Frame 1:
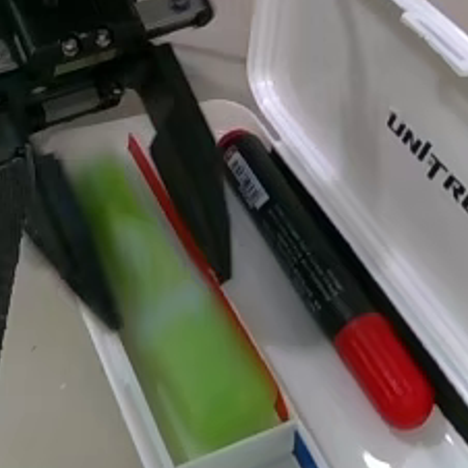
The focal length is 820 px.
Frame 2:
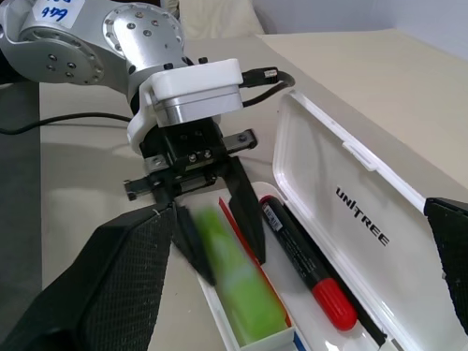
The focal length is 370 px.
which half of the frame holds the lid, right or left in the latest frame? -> Right.
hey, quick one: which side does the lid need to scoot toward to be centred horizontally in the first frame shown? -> Left.
